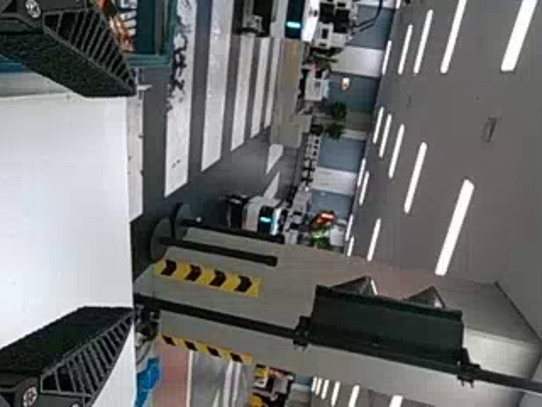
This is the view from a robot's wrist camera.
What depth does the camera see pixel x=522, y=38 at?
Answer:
3.392 meters
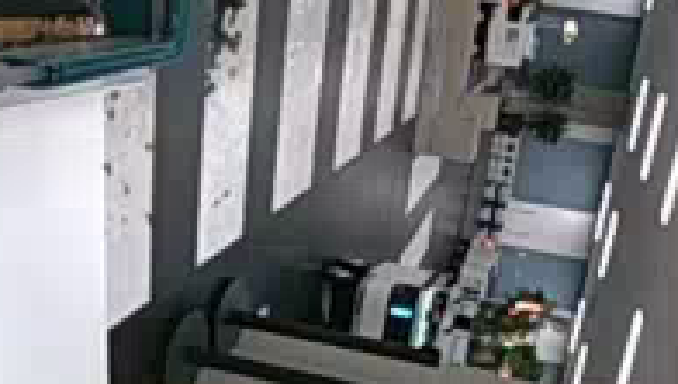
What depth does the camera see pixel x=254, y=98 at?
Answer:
2.972 meters
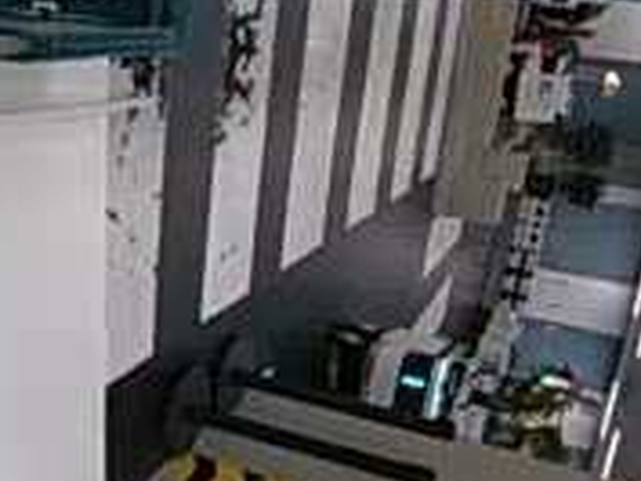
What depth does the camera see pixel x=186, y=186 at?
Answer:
2.409 meters
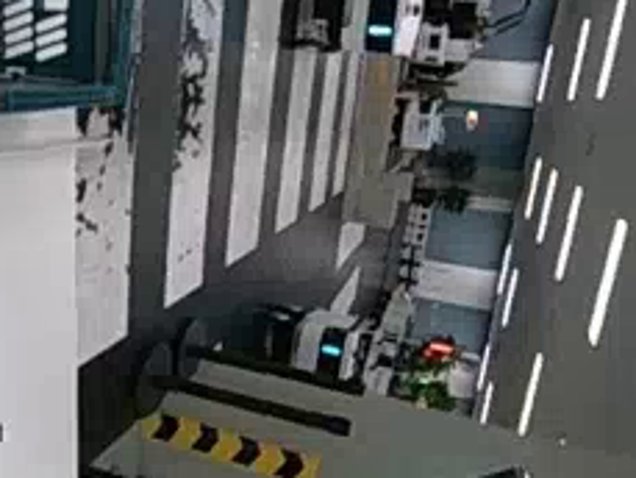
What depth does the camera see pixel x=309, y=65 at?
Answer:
4.323 meters
